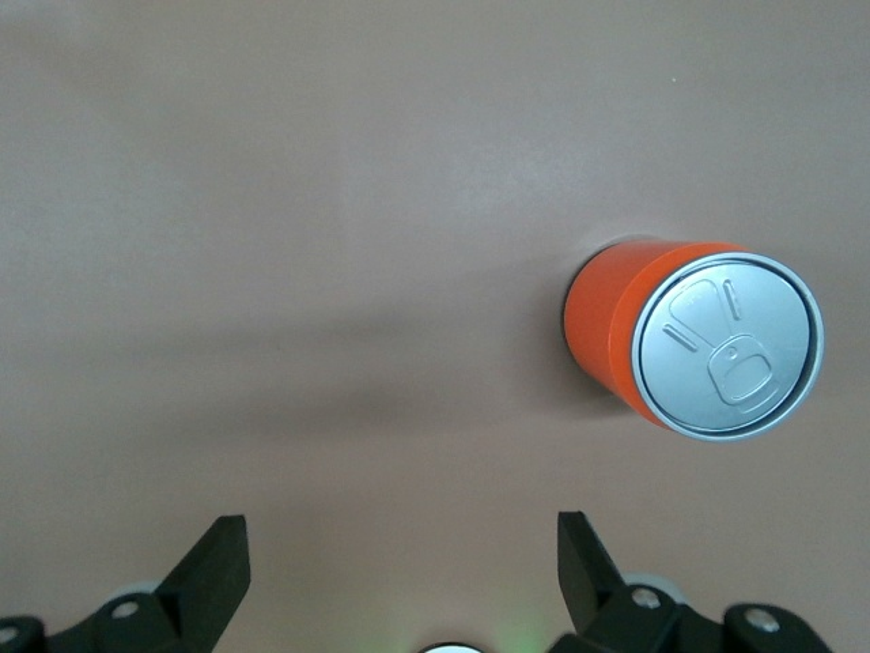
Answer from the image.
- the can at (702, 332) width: 16.5 cm
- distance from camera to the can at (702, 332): 44.4 cm
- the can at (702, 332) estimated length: 24.7 cm
